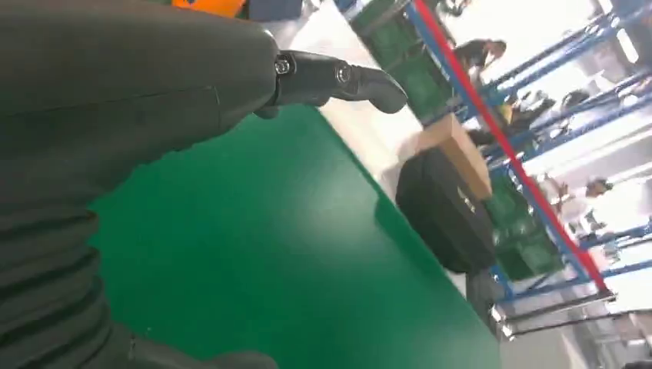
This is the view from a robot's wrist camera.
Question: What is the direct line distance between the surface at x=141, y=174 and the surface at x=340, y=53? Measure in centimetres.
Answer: 72.1 cm

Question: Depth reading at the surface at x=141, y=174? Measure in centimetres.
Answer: 32.2 cm

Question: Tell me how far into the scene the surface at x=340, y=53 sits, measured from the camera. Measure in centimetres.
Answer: 91.0 cm

